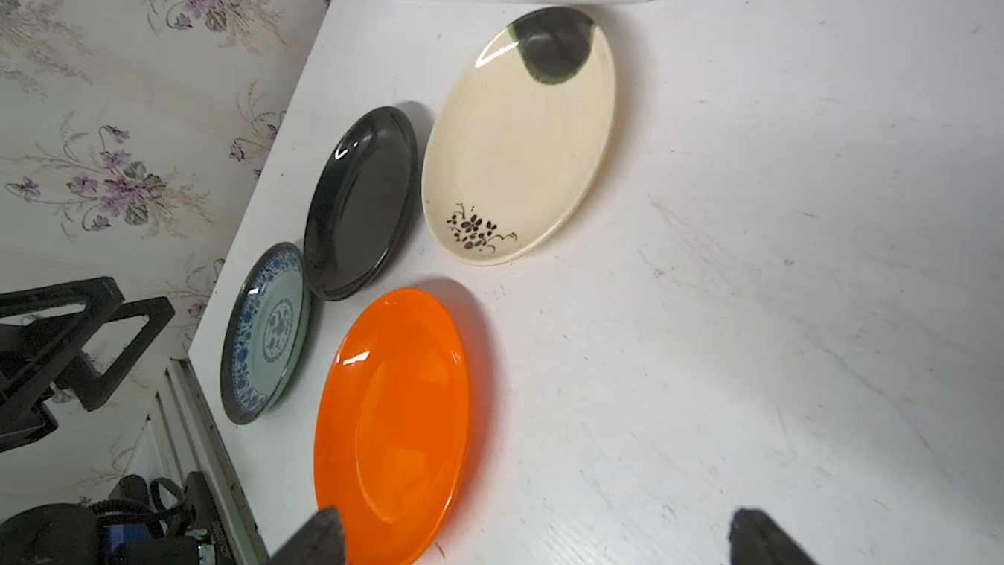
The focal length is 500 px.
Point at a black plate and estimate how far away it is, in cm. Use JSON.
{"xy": [368, 189], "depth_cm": 40.9}
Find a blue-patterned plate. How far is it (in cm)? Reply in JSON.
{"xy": [273, 304], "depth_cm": 47.3}
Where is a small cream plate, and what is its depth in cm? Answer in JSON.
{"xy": [521, 130], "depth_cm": 31.0}
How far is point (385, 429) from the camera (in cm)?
31.9
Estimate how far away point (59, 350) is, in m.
0.256
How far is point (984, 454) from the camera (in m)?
0.144
